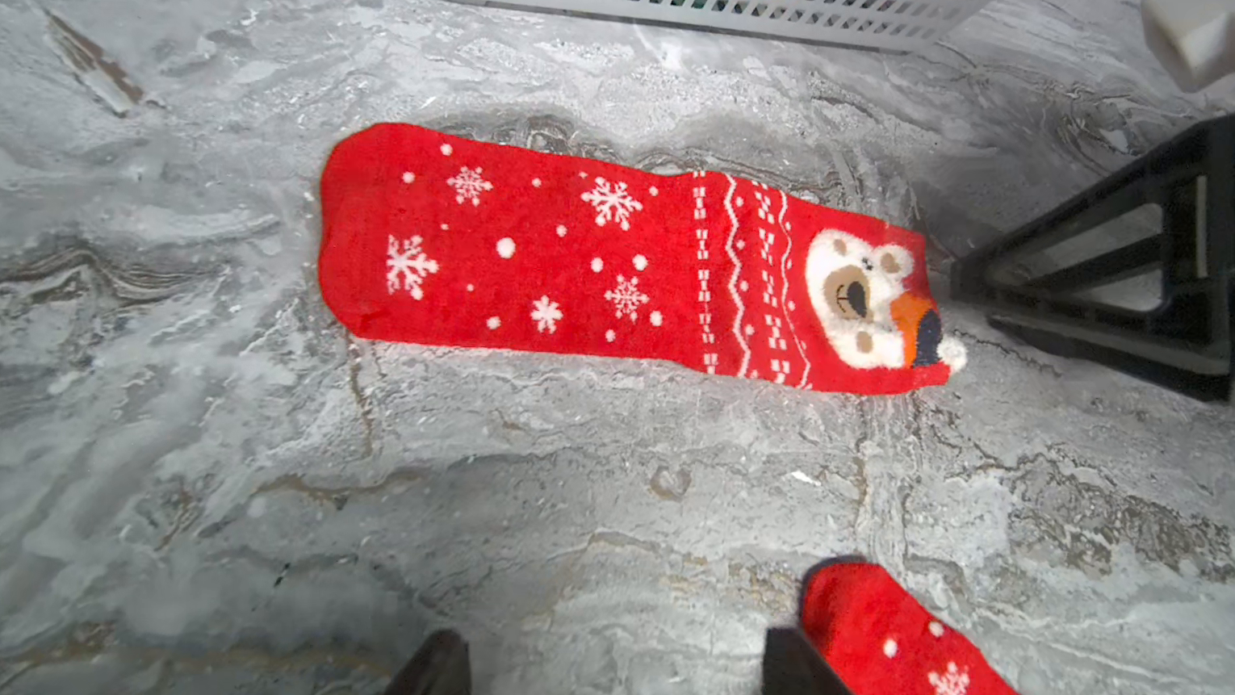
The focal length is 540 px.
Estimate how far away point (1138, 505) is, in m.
0.233
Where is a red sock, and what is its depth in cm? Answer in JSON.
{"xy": [498, 247], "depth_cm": 19.6}
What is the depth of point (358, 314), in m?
0.178
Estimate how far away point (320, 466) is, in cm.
16.0
